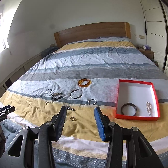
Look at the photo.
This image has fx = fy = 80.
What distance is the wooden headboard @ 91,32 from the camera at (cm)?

around 153.7 centimeters

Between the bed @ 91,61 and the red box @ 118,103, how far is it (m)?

around 0.532 meters

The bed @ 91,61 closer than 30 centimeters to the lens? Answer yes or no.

no

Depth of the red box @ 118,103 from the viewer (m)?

around 0.331 meters

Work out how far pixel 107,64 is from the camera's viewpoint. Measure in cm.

around 64.9 centimeters

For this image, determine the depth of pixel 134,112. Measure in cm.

around 27.3 centimeters

